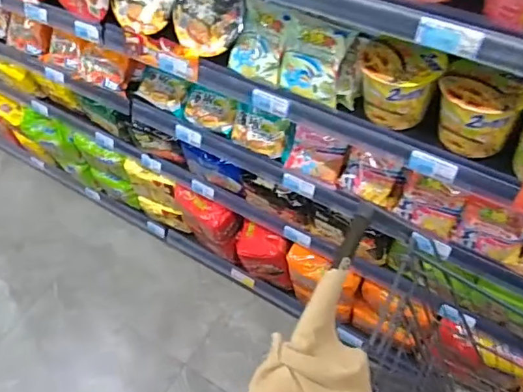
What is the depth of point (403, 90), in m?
0.79
